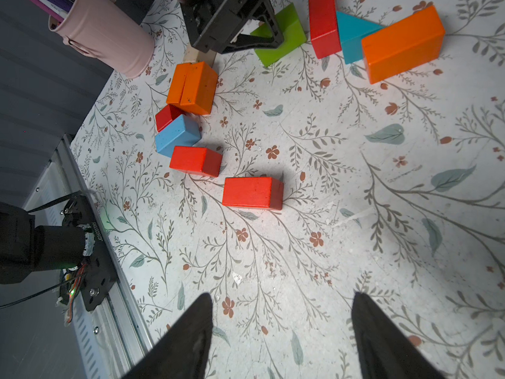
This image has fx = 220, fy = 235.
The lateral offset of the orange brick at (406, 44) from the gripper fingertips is 10.2 centimeters right.
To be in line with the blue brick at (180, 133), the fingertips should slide 14.0 centimeters left.
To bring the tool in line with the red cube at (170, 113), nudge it left.
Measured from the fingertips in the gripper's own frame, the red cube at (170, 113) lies 16.3 centimeters left, 3.5 centimeters up and 24.6 centimeters forward.
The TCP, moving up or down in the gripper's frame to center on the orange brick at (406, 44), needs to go 10.5 centimeters up.
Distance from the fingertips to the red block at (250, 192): 13.6 centimeters.
